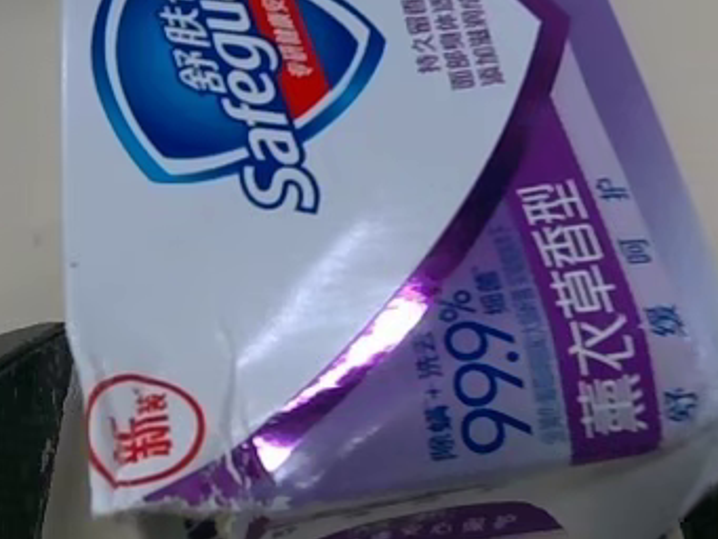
Guess how far the surface at (443, 481) is from the lens.
A: 2.5 inches
B: 1.6 inches
Answer: A: 2.5 inches
depth from camera for the surface at (506, 342)
A: 1.6 inches
B: 2.6 inches
Answer: B: 2.6 inches
Depth reading at the surface at (211, 481)?
A: 2.3 inches
B: 0.7 inches
C: 0.4 inches
D: 1.3 inches
Answer: A: 2.3 inches
how far the surface at (441, 295) from the surface at (211, 481)
Answer: 0.9 inches.
What is the Euclidean distance between the surface at (443, 481) and the surface at (506, 342)?
Answer: 0.5 inches.
